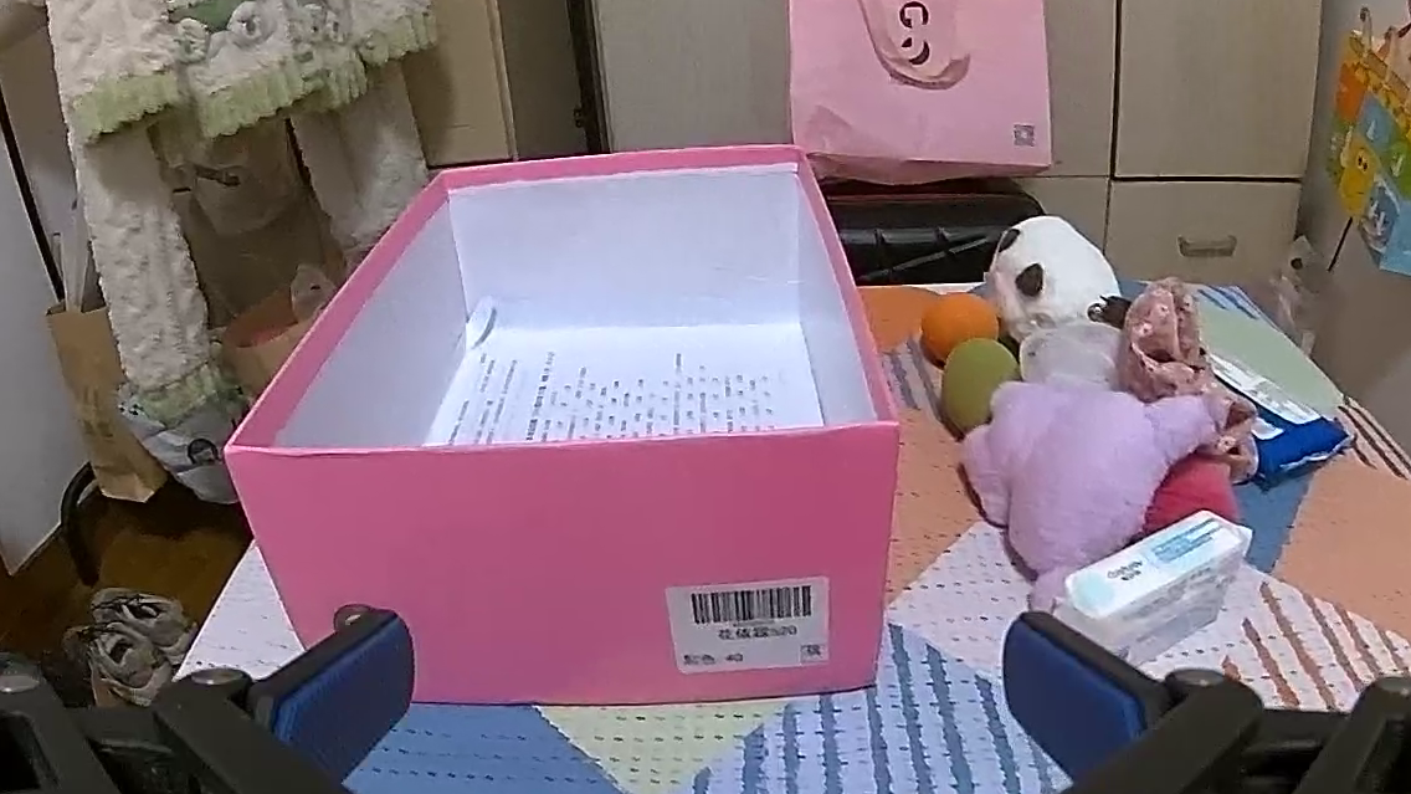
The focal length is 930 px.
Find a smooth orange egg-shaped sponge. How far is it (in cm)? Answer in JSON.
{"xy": [960, 317], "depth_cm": 48.0}
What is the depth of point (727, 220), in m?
0.507
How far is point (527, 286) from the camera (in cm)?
53.4
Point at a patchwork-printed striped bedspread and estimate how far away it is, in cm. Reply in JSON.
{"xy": [1368, 580], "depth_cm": 31.3}
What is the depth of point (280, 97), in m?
0.927
